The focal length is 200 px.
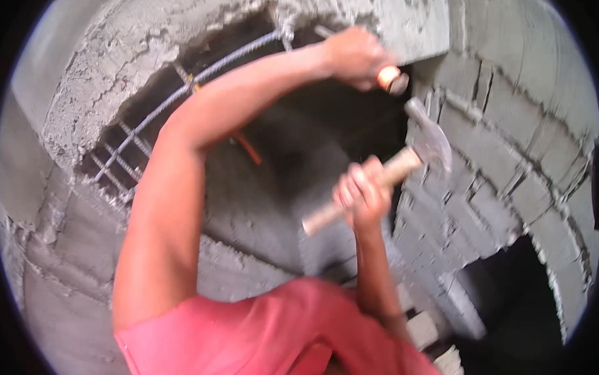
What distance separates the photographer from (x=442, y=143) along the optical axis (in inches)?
8.20

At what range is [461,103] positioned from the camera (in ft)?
1.53

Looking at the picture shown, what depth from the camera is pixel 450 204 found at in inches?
34.34

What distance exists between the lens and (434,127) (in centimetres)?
21.4

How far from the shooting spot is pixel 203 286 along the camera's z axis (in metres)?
0.57

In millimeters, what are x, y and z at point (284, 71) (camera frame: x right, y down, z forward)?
(-20, -153, 235)

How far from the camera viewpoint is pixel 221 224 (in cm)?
100.0

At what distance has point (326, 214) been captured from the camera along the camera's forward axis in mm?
370

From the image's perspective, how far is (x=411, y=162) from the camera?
24.8 cm

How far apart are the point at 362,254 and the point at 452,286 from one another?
1649 mm

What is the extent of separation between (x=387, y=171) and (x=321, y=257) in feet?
6.32

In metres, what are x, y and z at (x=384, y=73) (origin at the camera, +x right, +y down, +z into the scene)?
(0.120, -0.160, 0.232)

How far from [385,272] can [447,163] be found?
9.03 inches

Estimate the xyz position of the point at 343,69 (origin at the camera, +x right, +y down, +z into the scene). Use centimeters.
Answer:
(6.2, -16.6, 24.5)

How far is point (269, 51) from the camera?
0.966ft
